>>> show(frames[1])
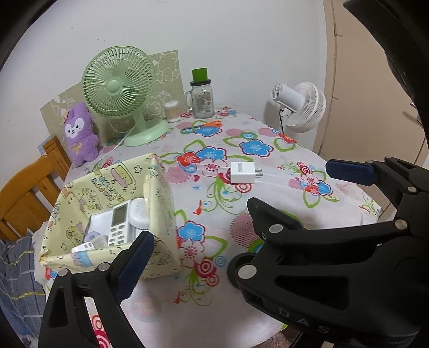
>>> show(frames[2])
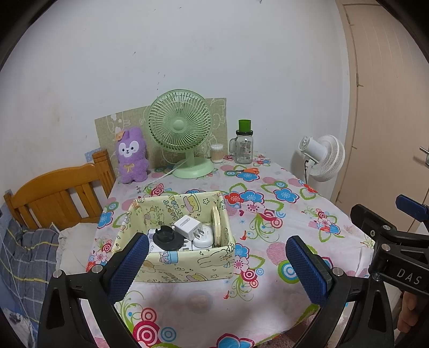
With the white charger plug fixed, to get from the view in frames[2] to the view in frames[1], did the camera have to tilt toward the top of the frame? No.
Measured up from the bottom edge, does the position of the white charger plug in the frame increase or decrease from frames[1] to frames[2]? Decrease.
